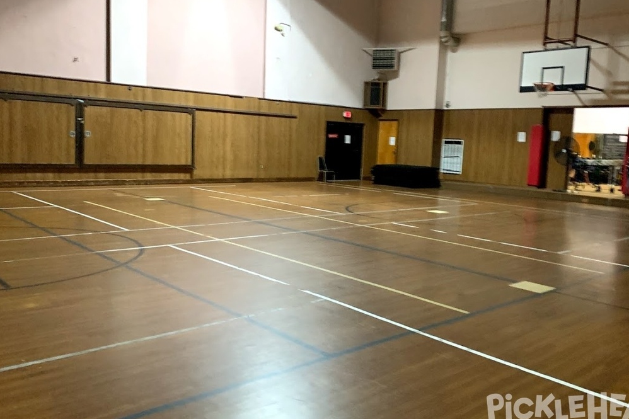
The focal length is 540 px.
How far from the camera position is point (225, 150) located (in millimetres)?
12253

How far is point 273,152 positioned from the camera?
43.0 ft

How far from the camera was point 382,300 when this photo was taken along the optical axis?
3.59m

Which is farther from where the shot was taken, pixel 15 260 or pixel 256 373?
pixel 15 260

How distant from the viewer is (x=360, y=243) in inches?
216

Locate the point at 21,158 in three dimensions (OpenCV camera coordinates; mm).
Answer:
(-5150, -901, 9604)

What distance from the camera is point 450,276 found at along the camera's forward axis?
14.1ft

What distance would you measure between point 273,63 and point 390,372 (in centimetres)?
1118

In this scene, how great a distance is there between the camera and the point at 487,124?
1296cm

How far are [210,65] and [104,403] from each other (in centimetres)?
1049

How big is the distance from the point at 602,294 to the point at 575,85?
7933 mm

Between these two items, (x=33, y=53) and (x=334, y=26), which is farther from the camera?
(x=334, y=26)

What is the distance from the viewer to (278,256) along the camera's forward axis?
15.6ft

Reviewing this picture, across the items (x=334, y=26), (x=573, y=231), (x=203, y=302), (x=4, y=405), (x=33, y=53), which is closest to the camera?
(x=4, y=405)

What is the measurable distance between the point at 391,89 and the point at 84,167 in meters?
8.25

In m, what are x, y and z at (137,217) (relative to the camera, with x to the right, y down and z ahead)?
(-2.17, 0.09, 6.69)

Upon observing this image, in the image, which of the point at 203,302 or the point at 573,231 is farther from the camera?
the point at 573,231

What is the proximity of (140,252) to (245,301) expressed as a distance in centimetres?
167

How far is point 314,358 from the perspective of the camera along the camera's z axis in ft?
8.67

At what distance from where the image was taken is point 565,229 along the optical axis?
7.10 metres

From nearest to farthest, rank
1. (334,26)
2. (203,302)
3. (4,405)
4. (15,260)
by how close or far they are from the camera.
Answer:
(4,405)
(203,302)
(15,260)
(334,26)

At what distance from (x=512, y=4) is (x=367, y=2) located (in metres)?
4.10

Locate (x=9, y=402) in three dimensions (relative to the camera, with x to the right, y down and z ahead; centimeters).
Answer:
(-117, 74, 213)
